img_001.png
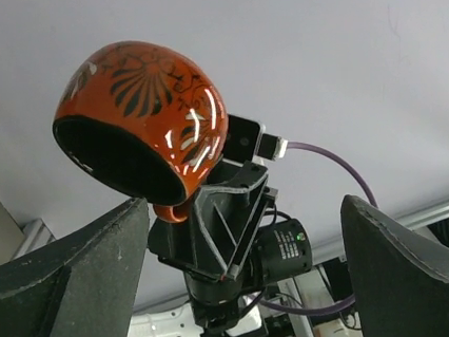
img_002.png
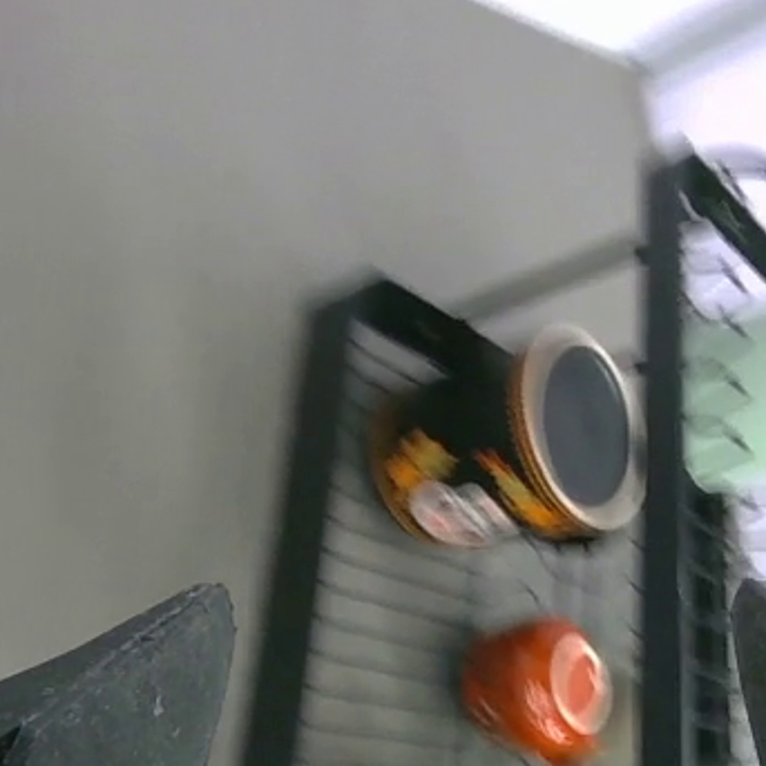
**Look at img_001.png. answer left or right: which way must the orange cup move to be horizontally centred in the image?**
right

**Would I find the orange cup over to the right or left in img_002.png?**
right

